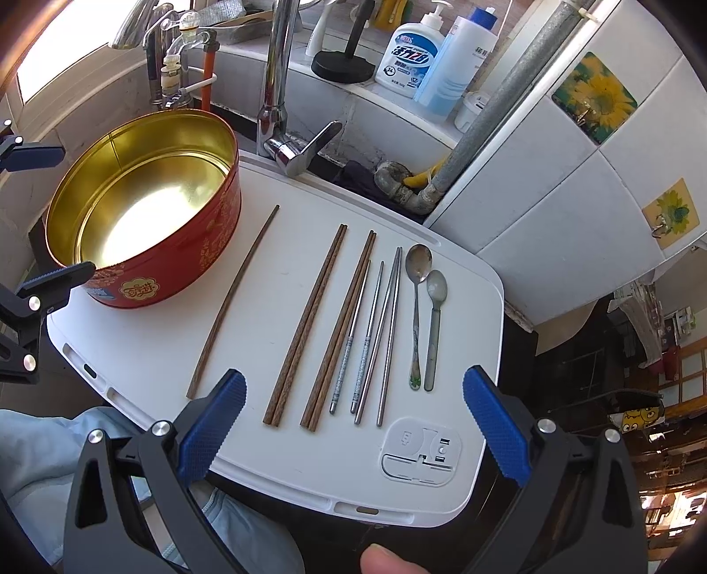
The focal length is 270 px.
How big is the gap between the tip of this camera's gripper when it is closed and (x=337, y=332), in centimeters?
15.2

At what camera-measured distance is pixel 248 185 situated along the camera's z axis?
0.327 m

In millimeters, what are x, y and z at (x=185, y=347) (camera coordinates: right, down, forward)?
(-171, 54, 228)

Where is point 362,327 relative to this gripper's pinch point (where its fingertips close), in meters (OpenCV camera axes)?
(0.005, 0.000, 0.163)

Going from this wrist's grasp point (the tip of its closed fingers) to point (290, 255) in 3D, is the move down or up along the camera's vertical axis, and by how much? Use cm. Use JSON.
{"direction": "up", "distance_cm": 8.0}

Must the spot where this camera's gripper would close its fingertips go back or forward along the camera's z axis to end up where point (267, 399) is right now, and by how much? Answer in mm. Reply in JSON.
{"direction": "forward", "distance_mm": 105}

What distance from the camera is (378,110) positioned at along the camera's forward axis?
343 millimetres

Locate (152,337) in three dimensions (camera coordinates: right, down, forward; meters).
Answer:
(-0.211, 0.045, 0.219)

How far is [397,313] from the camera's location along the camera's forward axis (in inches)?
12.26

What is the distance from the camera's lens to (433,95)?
29.8 cm

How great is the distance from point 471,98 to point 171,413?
0.550 metres

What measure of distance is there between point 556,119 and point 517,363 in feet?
1.294

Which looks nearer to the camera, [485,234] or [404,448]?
[404,448]

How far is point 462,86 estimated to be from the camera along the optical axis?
27.5 centimetres

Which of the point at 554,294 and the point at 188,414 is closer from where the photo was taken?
the point at 188,414

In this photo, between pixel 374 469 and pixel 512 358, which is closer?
pixel 374 469

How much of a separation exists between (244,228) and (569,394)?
2.124 m

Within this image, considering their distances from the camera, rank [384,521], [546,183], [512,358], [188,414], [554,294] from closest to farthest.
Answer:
[188,414] → [384,521] → [546,183] → [554,294] → [512,358]

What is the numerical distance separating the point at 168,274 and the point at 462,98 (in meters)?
0.451

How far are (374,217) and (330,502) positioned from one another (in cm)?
35.1

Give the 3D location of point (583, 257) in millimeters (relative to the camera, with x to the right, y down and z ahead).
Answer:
(320, -51, 278)

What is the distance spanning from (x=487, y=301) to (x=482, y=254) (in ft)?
0.263

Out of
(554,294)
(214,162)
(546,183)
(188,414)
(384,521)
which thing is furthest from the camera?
(554,294)

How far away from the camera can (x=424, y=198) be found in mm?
389

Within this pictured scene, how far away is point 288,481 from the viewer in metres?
0.206

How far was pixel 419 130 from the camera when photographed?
341mm

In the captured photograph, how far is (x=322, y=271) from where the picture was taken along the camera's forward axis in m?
0.303
